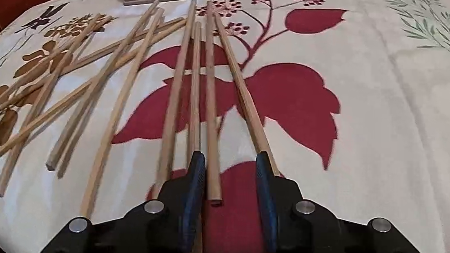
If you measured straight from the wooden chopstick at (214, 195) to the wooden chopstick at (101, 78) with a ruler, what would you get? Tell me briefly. I get 0.148m.
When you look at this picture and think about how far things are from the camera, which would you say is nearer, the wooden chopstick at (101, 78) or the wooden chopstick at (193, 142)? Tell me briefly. The wooden chopstick at (193, 142), I think.
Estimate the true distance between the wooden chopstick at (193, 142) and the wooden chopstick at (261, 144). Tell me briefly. Around 0.040m.
